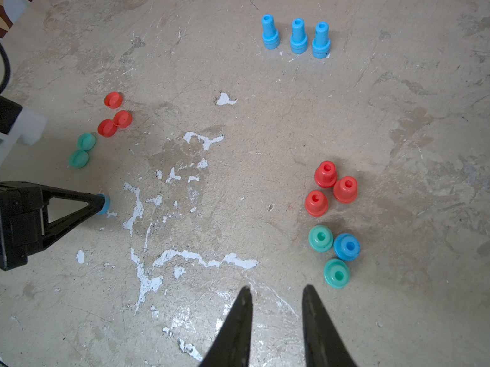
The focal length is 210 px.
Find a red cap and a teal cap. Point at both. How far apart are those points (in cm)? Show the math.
Red cap: pixel (325, 175), depth ≈ 22.7 cm
Teal cap: pixel (319, 235), depth ≈ 21.2 cm
Offset in the image plane ≈ 5.7 cm
Depth offset = 22.7 - 21.2 = 1.5 cm
Total distance = √(offset in the image plane² + depth offset²) = √(5.7² + 1.5²) = 5.9 cm
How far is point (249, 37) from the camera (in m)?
0.351
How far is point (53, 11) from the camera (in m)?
0.462
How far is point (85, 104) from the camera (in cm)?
36.1
